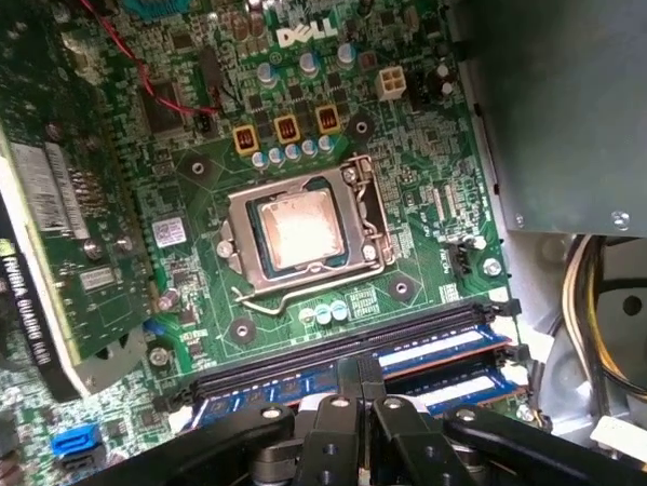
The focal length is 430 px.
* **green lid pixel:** no green lid visible
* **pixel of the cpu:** (301,231)
